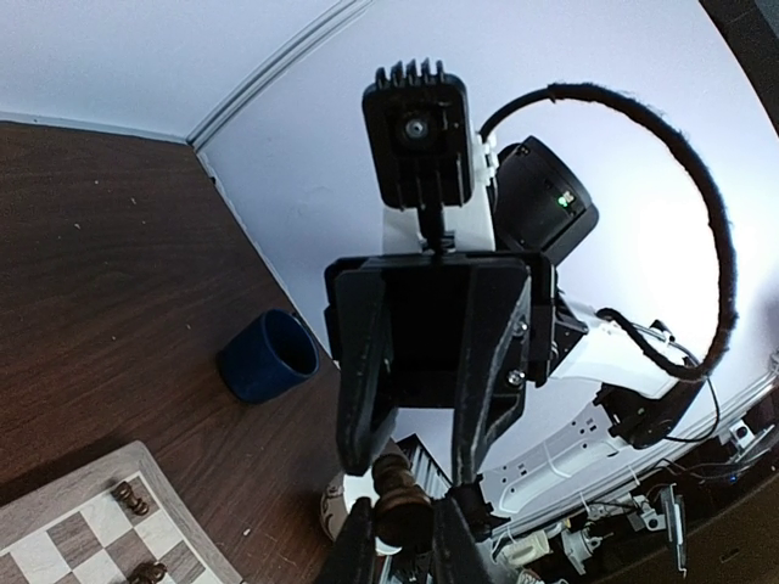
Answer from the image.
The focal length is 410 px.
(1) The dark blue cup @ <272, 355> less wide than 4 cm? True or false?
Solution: false
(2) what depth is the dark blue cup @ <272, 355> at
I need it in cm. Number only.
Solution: 40.1
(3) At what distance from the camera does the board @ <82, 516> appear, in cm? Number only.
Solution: 19.1
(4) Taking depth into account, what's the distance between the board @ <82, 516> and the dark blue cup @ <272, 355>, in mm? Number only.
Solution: 243
